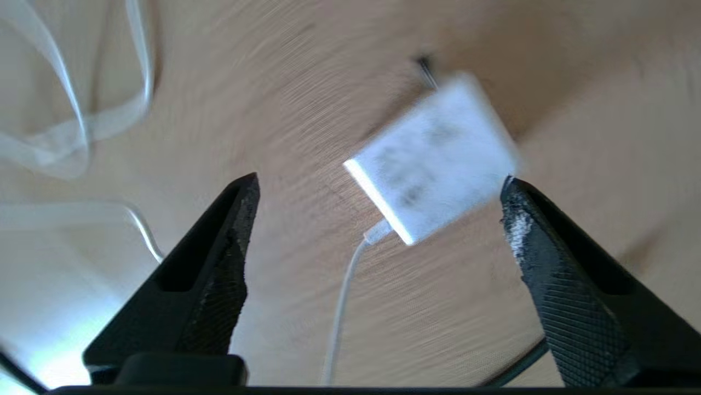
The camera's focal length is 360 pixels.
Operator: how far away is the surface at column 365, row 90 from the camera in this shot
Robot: 16.0 centimeters
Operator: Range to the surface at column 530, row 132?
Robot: 16.0 centimeters
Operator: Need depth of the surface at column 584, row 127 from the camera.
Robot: 15.8 centimeters
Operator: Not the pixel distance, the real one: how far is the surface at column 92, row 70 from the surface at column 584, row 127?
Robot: 23.3 centimeters
